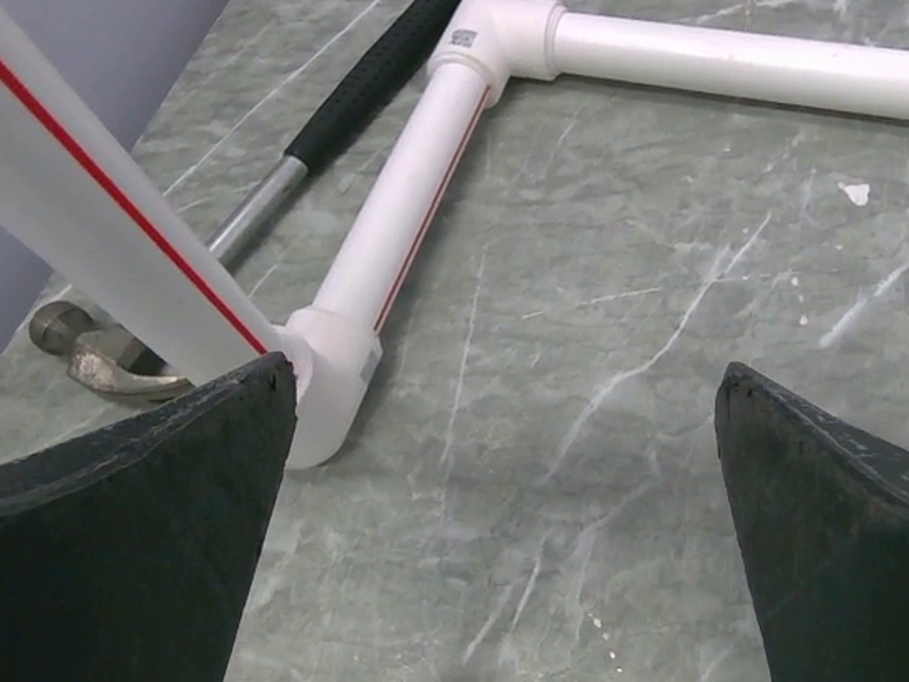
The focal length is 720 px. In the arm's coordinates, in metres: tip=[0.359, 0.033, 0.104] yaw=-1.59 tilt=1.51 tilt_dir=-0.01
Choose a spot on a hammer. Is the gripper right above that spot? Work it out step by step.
Hammer: at (113, 365)
Going straight down, the gripper lands at: (549, 513)
Error right in the picture: about -0.154 m
Error up in the picture: about 0.051 m
Picture right, in the arm's axes = (cos(yaw), sin(yaw)) = (cos(-1.59), sin(-1.59)) = (-0.019, -1.000)
Picture up, in the arm's axes = (-sin(yaw), cos(yaw)) = (1.000, -0.019)
Move = error right * picture right + error up * picture up = -0.154 * (-0.019, -1.000) + 0.051 * (1.000, -0.019) = (0.054, 0.153) m
New position = tip + move = (0.359, 0.033) + (0.054, 0.153) = (0.413, 0.186) m
Length of the move = sqrt(0.054^2 + 0.153^2) = 0.162 m
Lined up (within 0.02 m)? 0.162 >= 0.02, so no
